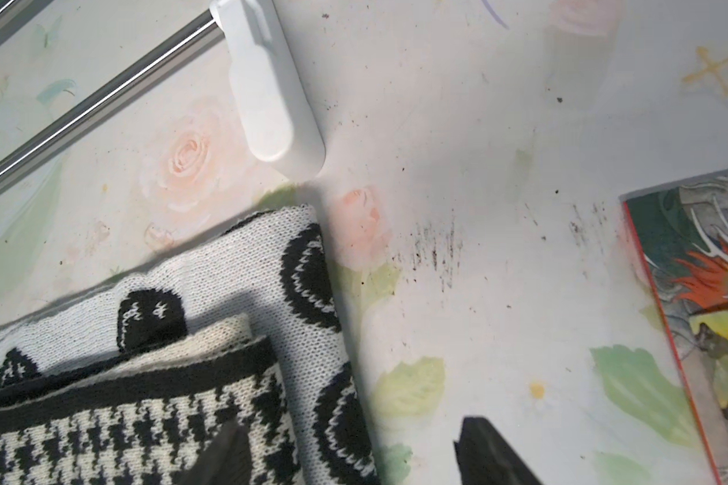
Input: Figure out the three-component gripper-frame offset to the black-and-white houndstooth knitted scarf at pixel <74, 455>.
[A] 17 cm to the right / 14 cm up / 9 cm forward [B] 17 cm to the right / 14 cm down / 9 cm forward [C] 17 cm to the left / 14 cm down / 9 cm forward [D] 17 cm to the left / 14 cm up / 9 cm forward
Output: C
